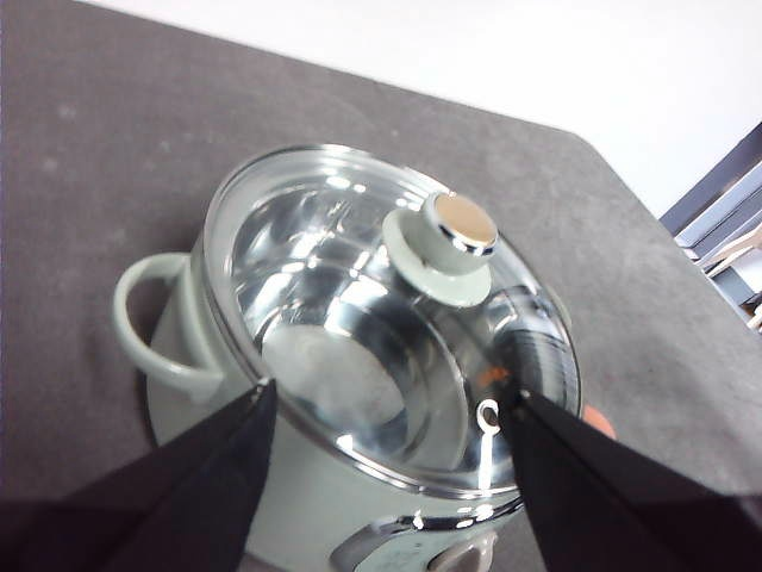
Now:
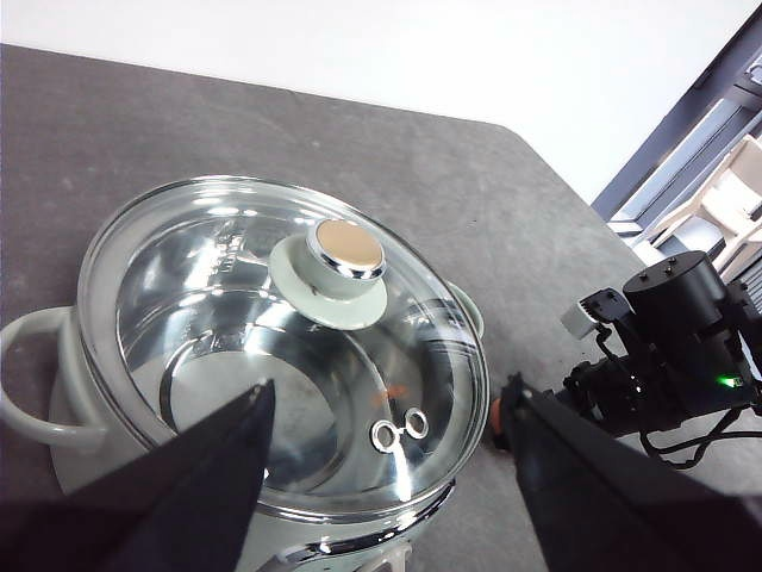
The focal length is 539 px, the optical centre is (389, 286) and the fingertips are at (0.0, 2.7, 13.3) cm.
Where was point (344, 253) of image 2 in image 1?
[461, 226]
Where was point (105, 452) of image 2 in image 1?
[216, 400]
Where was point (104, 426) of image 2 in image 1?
[220, 372]
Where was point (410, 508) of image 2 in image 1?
[489, 499]
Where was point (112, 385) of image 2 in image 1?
[234, 328]
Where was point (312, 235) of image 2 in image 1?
[430, 205]
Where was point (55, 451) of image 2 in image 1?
[155, 400]
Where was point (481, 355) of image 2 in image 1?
[572, 350]
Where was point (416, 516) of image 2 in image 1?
[493, 510]
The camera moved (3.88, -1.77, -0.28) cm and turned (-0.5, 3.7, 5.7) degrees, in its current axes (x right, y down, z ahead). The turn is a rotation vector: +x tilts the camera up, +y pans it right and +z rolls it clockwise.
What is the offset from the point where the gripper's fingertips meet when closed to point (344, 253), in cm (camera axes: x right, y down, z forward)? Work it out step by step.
Match in image 1: (461, 226)
Lens distortion: small
With the camera's turn undone = (461, 226) rotated by (0.5, -3.7, -5.7) degrees = (419, 217)
Shift in x = 419 - 344 = 75 px
Pixels from centre = 419 - 389 = 30 px
Depth = (focal length * move right - pixels from centre * move ahead) / shift = (539 * 3.88 - 30 * (-0.28)) / 75 = (2091.32 - (-8.4)) / 75 = 2099.72 / 75 = 28.0 cm
Right of the camera = (x - centre x) * depth / focal length = (344 - 389) * 28.0 / 539 = -2.3 cm
Down from the camera = (y - centre y) * depth / focal length = (253 - 286) * 28.0 / 539 = -1.7 cm
Offset = (right, down, depth) - fingertips = (-2.3, -1.7, 28.0) - (0.0, 2.7, 13.3) = (-2.3, -4.4, 14.7) cm
Between the fingers? no
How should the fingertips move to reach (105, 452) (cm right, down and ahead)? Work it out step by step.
Match in image 1: (216, 400)
Lens distortion: small
With the camera's turn undone = (216, 400) rotated by (0.5, -3.7, -5.7) degrees = (190, 416)
Shift in x = 190 - 105 = 85 px
Pixels from centre = 190 - 389 = -199 px
Depth = (focal length * move right - pixels from centre * move ahead) / shift = (539 * 3.88 - (-199) * (-0.28)) / 85 = (2091.32 - 55.72) / 85 = 2035.6 / 85 = 23.9 cm
Right of the camera = (x - centre x) * depth / focal length = (105 - 389) * 23.9 / 539 = -12.6 cm
Down from the camera = (y - centre y) * depth / focal length = (452 - 286) * 23.9 / 539 = 7.4 cm
Offset = (right, down, depth) - fingertips = (-12.6, 7.4, 23.9) - (0.0, 2.7, 13.3) = (-12.6, 4.7, 10.6) cm
Between the fingers? no
